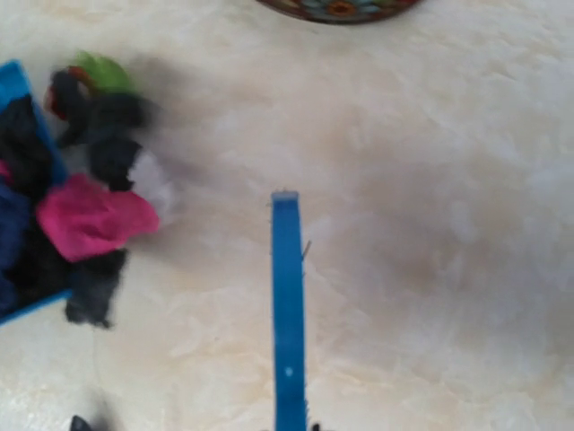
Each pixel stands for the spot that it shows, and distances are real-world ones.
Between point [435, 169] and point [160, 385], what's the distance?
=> 0.202 metres
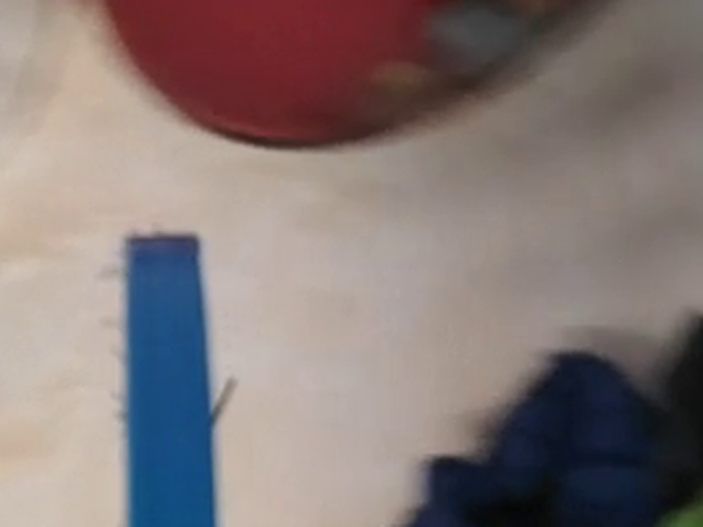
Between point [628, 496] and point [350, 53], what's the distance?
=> 0.102 metres
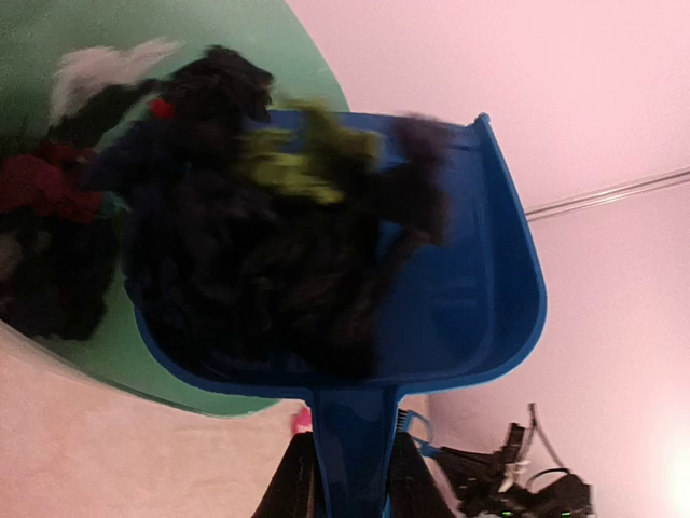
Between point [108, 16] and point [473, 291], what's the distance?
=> 0.272 metres
